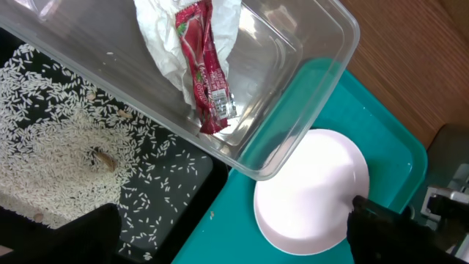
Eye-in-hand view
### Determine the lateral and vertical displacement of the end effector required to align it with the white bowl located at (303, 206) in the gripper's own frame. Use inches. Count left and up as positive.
(-4.1, -7.4)

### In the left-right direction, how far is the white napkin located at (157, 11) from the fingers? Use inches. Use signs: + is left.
3.1

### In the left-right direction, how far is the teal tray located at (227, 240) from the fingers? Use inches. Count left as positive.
0.4

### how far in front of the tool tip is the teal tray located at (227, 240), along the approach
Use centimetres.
16.2

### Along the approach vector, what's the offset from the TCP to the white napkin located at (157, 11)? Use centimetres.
19.6

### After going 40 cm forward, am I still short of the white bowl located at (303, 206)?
No.

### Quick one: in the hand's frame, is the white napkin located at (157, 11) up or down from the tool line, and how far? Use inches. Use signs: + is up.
3.0

